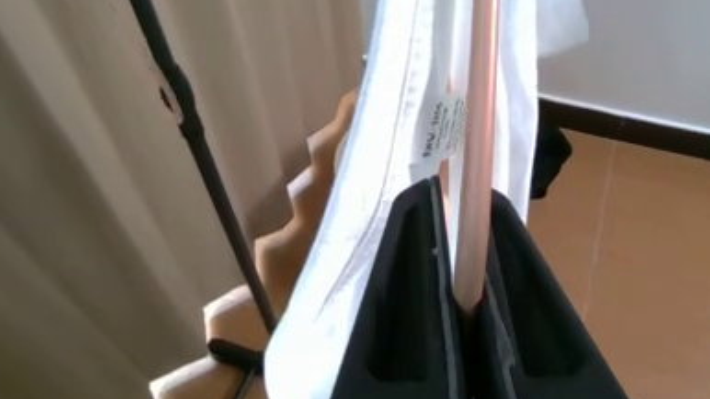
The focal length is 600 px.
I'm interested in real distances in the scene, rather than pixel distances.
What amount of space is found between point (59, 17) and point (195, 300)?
0.657 meters

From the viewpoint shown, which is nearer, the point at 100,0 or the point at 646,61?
the point at 100,0

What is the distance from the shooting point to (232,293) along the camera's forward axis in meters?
1.409

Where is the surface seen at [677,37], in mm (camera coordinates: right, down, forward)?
(803, -403, 1440)

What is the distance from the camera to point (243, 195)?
1351 mm

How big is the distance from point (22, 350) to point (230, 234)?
0.347 metres

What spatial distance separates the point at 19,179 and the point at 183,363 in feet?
2.004

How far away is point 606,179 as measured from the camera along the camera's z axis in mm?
1602

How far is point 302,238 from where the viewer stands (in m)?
1.548

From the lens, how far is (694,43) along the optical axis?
1429 mm

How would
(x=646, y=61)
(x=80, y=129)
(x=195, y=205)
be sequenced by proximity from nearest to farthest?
(x=80, y=129)
(x=195, y=205)
(x=646, y=61)

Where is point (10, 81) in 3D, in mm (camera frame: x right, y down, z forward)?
(-404, -139, 754)

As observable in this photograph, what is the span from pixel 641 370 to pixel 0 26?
127.4cm

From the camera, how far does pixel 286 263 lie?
1.501 m

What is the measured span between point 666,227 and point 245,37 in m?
1.114

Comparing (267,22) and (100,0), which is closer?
(100,0)

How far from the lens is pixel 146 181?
3.446 ft

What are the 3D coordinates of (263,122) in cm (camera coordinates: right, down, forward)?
(-18.7, -16.4, 131.3)

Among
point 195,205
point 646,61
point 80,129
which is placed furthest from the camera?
point 646,61

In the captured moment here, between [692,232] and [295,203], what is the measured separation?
1.021 metres

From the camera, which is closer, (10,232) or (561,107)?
(10,232)

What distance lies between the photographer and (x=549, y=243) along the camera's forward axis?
1.483 meters

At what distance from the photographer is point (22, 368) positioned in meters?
0.907
